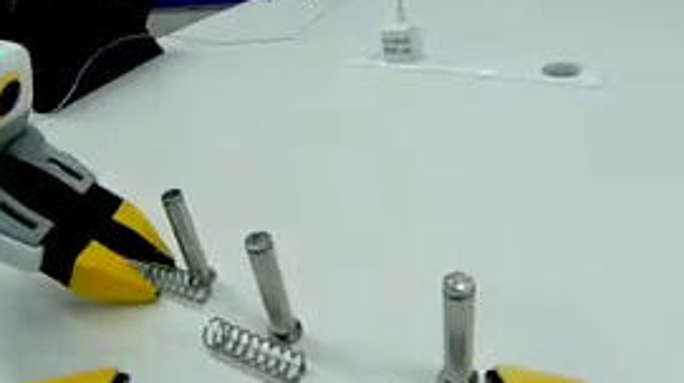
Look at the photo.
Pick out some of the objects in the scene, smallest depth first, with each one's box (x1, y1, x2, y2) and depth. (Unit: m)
1. metal pin: [245, 232, 303, 345], 0.233 m
2. metal pin: [162, 189, 217, 287], 0.279 m
3. white power adapter: [381, 20, 424, 63], 0.541 m

